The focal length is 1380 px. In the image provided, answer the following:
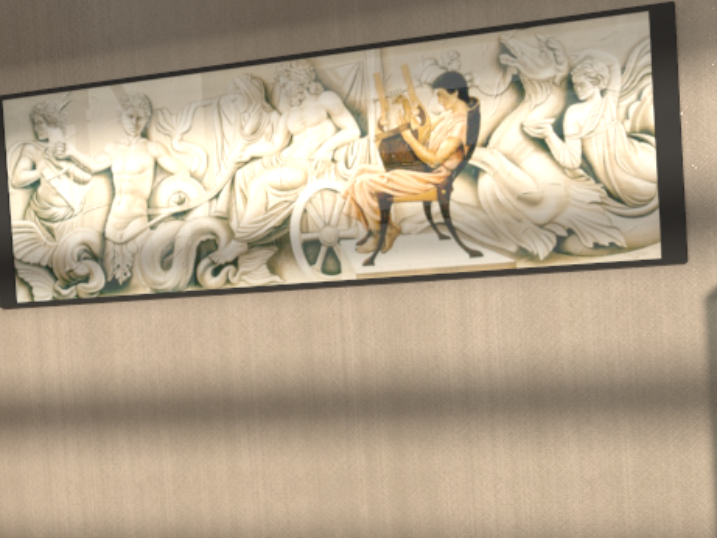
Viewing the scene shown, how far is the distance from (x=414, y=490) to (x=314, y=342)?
14.7 inches

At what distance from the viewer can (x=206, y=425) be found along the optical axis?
9.87 feet

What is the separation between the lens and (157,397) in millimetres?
3044

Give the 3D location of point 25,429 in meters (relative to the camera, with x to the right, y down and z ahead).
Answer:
(-0.78, 0.37, 3.15)

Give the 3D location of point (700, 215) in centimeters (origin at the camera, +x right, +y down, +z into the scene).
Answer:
(64, -10, 268)

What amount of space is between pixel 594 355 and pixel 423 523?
49 cm

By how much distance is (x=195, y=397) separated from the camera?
302cm

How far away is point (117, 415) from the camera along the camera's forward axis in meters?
3.08

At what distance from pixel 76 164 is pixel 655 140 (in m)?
1.26

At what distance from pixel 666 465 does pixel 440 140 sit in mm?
777

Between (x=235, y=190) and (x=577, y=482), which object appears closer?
(x=577, y=482)

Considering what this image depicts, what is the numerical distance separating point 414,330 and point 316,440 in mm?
322

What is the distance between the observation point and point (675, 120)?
2.67 meters

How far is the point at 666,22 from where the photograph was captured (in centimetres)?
268

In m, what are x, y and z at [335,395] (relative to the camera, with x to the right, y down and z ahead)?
(-0.05, 0.27, 2.91)

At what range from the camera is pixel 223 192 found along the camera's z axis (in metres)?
2.98

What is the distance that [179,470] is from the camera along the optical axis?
303 cm

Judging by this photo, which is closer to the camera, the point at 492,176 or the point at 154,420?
the point at 492,176

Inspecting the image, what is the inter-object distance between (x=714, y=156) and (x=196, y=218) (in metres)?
1.07

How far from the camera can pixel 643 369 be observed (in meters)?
2.71
